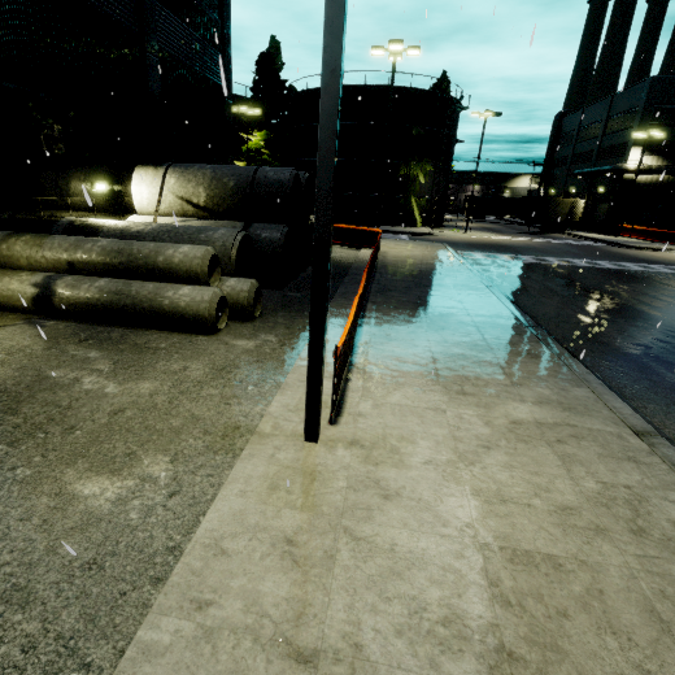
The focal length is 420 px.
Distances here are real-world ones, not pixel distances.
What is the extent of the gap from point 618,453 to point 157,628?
5484 mm

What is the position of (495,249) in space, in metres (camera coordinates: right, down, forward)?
(10.72, -5.98, 29.48)

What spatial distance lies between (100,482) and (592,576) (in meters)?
4.74

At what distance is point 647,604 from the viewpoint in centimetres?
337

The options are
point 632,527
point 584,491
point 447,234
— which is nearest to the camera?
point 632,527

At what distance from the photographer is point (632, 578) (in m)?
3.59

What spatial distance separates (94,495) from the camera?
13.4 ft

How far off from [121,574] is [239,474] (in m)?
1.41

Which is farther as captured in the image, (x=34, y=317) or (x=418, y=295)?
(x=418, y=295)

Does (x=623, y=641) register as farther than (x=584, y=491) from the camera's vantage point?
No

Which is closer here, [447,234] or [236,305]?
[236,305]

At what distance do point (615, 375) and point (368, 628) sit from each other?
7948 mm

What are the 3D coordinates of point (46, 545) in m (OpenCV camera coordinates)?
(-2.58, 1.84, 3.46)

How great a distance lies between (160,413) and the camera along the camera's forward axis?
569 centimetres

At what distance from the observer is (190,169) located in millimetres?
13904

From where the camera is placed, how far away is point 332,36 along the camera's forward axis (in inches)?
147

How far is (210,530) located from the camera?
3623 mm

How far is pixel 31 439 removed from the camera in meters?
4.87

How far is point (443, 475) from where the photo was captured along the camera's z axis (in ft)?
15.4

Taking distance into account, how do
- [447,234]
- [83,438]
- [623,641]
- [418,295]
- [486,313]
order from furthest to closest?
1. [447,234]
2. [418,295]
3. [486,313]
4. [83,438]
5. [623,641]

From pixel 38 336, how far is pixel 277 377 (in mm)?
5181

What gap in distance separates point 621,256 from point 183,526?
3420 cm

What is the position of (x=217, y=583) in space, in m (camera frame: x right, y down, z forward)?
(-0.94, 1.92, 3.13)
